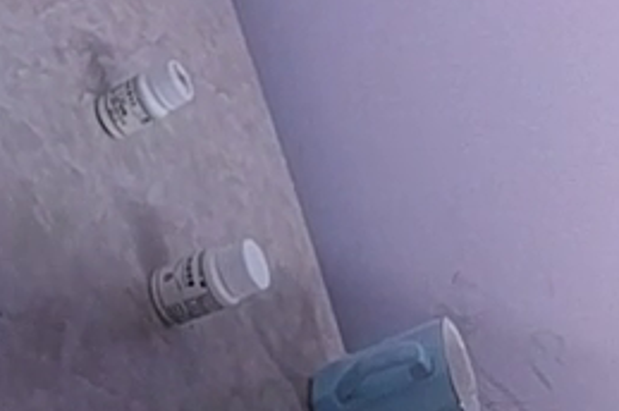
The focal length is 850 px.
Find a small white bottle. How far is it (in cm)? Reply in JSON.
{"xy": [209, 283], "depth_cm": 44.9}
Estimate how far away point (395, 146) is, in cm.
78.8
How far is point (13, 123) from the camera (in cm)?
40.2
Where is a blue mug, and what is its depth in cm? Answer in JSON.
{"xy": [400, 393], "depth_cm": 56.2}
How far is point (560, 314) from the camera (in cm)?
71.5
